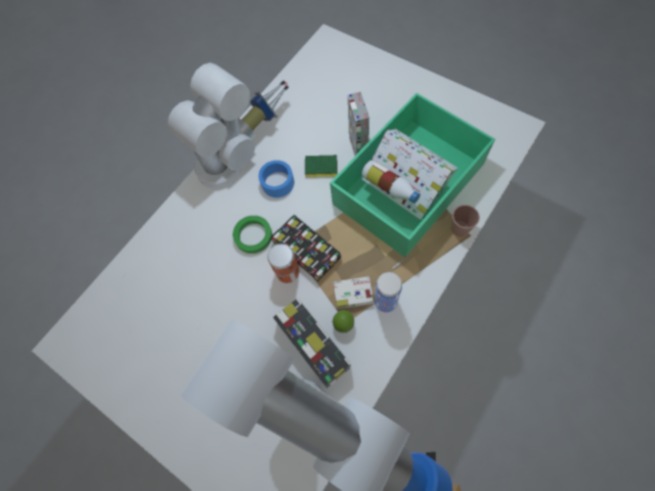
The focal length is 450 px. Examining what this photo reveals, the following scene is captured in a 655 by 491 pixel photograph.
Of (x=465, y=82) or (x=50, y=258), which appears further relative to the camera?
(x=465, y=82)

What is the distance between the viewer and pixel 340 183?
121.6 cm

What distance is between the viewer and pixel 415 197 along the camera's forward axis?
1124 mm

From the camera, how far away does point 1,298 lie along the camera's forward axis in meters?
1.94

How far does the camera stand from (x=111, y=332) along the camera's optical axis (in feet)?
3.86

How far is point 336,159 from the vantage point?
4.311ft

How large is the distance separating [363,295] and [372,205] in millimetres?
276

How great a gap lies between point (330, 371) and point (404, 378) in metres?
0.75

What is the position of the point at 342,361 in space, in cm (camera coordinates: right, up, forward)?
(3.5, -27.2, 104.5)

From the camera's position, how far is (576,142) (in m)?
2.05

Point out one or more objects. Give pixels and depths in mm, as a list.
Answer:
- bottle [389, 182]: 1148 mm
- cup [464, 219]: 1221 mm
- box [413, 170]: 1171 mm

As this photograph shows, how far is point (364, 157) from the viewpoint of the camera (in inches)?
48.79

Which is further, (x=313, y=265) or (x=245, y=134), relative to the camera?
(x=245, y=134)

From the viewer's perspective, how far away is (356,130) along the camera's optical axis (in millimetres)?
1196

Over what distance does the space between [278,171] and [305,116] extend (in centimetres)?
21.8

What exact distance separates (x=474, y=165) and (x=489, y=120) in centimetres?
27.3

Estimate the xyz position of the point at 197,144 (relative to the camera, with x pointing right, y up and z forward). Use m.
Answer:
(-0.328, 0.254, 1.122)

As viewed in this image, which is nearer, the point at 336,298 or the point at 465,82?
the point at 336,298
